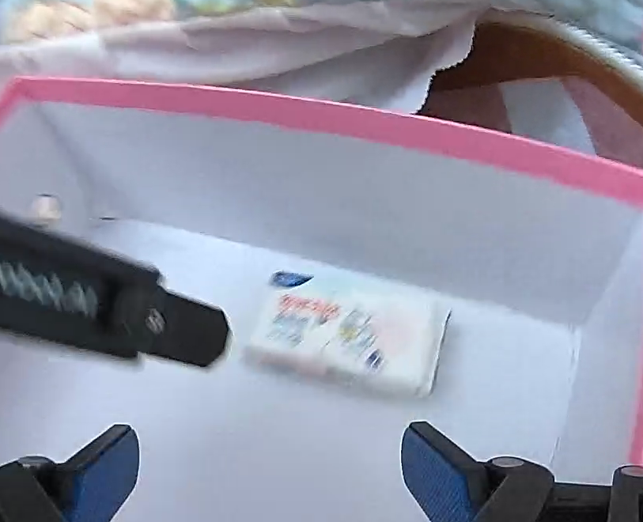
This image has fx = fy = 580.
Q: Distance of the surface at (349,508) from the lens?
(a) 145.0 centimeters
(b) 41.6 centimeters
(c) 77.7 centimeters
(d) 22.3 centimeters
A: d
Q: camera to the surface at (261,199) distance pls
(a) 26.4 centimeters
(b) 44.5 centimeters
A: a
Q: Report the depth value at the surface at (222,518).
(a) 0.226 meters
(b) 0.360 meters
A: a
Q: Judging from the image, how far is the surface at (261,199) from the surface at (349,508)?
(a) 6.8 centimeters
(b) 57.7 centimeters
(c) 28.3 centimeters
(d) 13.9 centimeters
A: d
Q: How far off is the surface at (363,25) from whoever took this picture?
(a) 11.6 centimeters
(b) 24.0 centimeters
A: b
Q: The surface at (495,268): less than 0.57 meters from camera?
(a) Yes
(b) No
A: a
